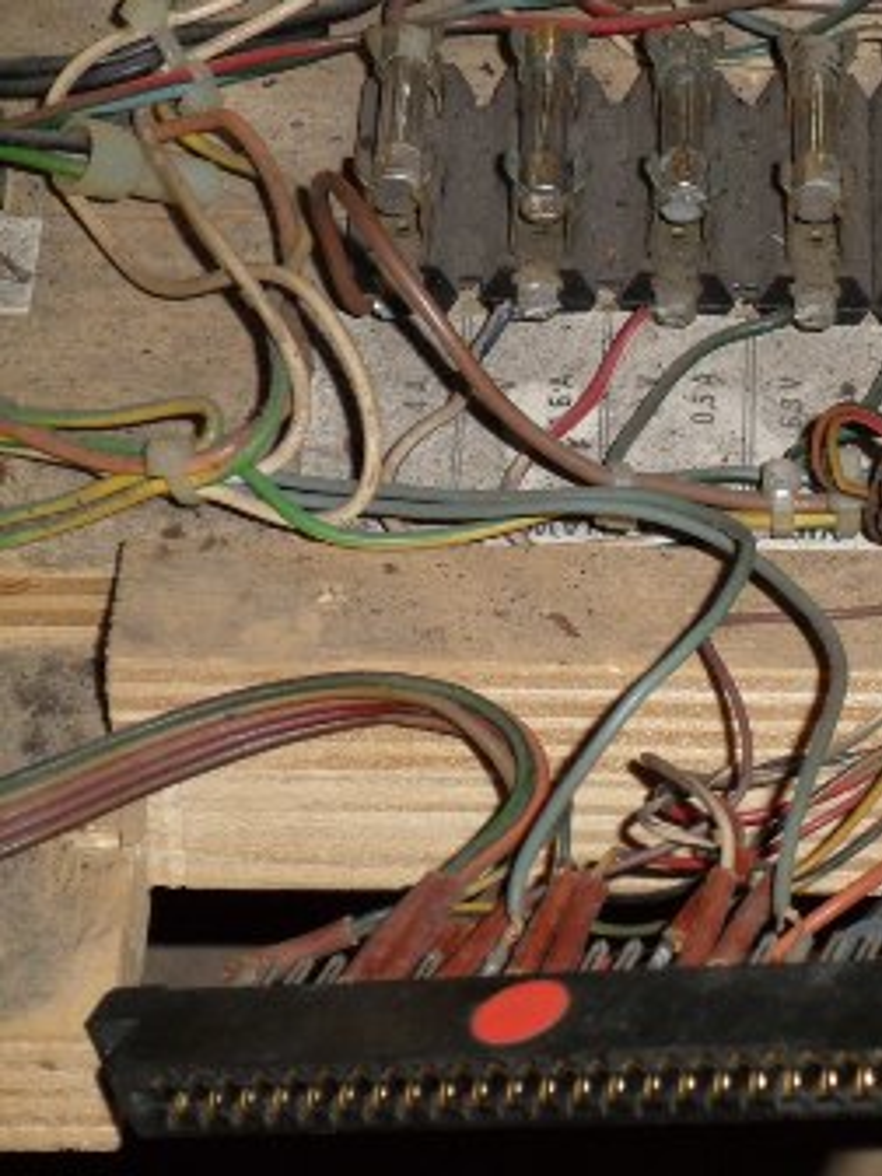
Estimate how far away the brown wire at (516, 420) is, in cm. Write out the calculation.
Edge pixels: (314, 174), (772, 518)
Actual span ≈ 7.2 cm
Span in pixels = √((772 − 314)² + (518 − 174)²) = 573 px
Focal length ≈ 5290 px
Distance = focal length × actual span / span in pixels = 5290 × 7.2 / 573 = 66.5 cm
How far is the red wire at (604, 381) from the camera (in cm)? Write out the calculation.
Edge pixels: (649, 309), (557, 439)
Actual span ≈ 2.0 cm
Span in pixels = √((649 − 557)² + (439 − 309)²) = 159 px
Distance = focal length × actual span / span in pixels = 5290 × 2.0 / 159 = 66.5 cm
